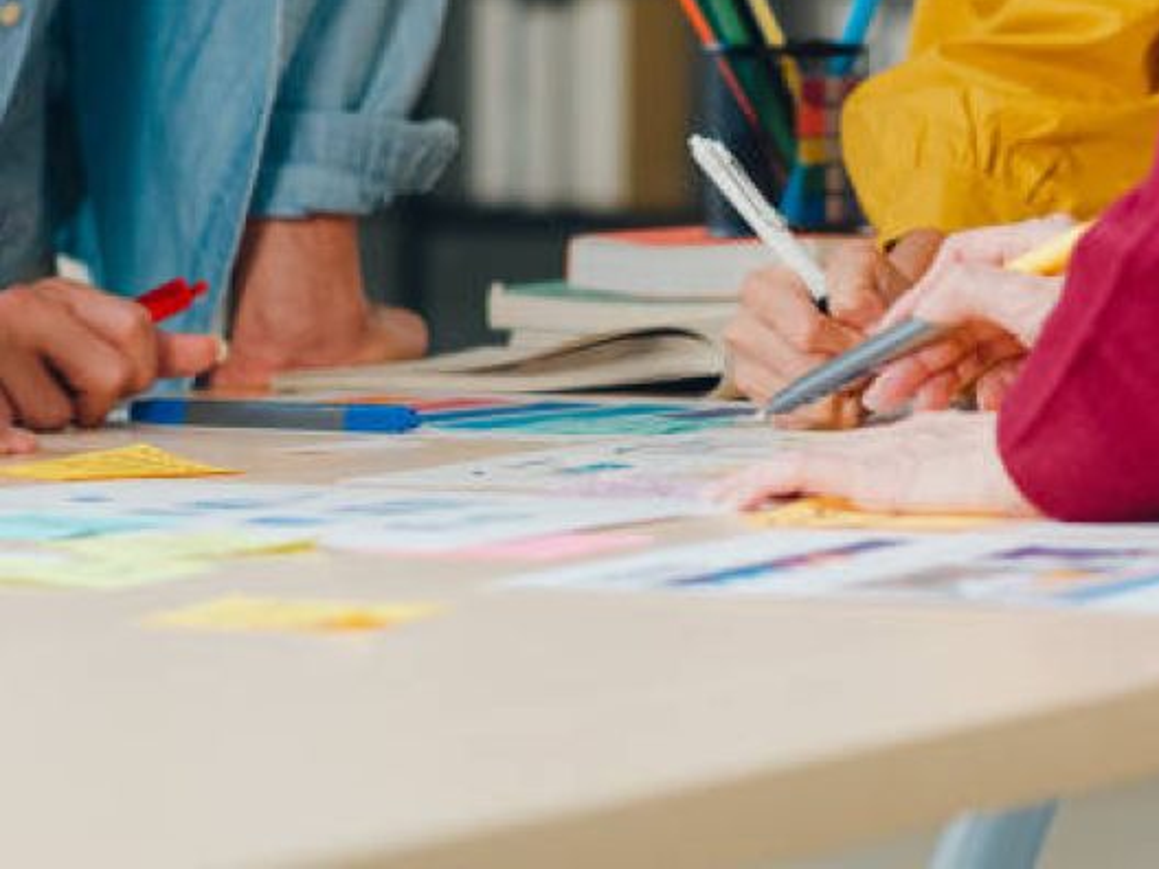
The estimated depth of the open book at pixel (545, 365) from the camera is 7.9 ft.
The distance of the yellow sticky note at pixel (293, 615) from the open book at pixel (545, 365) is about 3.0 ft.
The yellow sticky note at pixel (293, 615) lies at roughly 4.9 ft from the camera.
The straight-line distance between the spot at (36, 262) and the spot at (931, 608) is 3.8 ft.
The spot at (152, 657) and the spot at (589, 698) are 0.5 ft apart.
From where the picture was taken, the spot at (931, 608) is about 4.9 ft away.
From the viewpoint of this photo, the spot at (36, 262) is 8.4 ft away.
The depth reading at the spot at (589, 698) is 4.5 ft.
